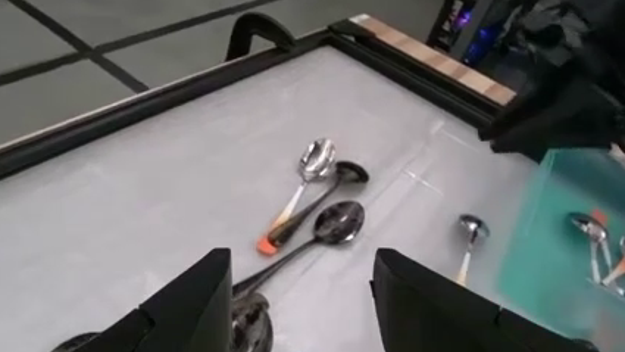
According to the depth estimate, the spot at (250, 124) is 21 inches from the camera.
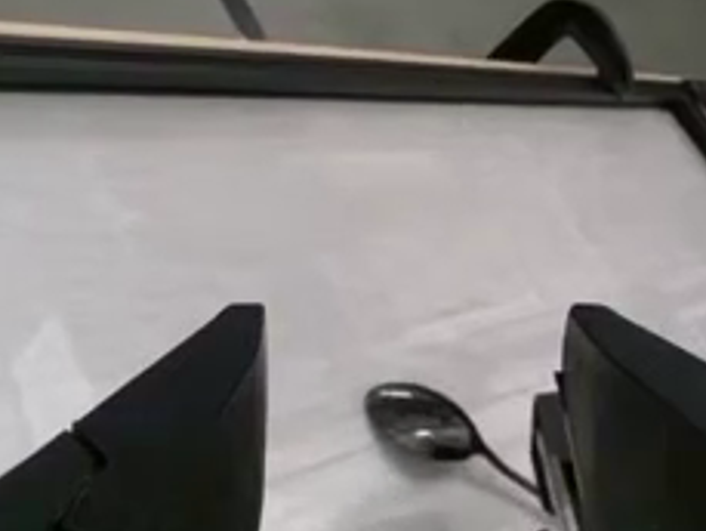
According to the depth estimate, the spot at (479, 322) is 21 inches from the camera.
